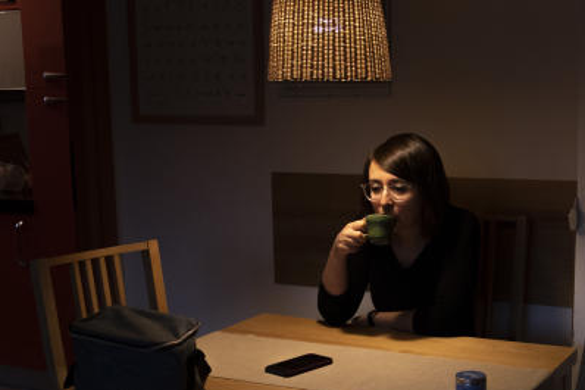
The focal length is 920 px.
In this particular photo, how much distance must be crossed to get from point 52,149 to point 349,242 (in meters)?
1.92

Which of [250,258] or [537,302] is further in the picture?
[250,258]

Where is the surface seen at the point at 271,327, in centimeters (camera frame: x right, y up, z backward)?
(-6, -35, -245)

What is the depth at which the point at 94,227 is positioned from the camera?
334 cm

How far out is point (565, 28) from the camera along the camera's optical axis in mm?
2493

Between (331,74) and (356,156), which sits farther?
(356,156)

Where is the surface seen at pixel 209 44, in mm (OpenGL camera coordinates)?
(-262, 483, -3105)

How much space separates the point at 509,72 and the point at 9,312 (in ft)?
8.34

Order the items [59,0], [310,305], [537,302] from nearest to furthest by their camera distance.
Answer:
[537,302] → [310,305] → [59,0]

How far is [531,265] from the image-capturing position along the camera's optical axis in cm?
253

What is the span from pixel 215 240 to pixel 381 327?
915 mm

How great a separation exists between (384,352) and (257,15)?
4.28 feet

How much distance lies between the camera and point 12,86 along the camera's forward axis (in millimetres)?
4289

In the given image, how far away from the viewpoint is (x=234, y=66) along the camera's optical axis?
306cm

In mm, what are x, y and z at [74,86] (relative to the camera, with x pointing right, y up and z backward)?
(-738, 365, -3319)

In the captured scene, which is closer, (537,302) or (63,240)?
(537,302)

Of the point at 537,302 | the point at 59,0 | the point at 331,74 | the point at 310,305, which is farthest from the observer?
the point at 59,0

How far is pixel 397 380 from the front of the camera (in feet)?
6.30

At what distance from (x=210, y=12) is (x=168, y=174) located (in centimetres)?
57

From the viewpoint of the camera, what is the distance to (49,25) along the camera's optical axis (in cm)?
393

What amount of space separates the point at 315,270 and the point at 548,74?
0.96 m

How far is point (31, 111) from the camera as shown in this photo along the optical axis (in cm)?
399

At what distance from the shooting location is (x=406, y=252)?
8.15 feet
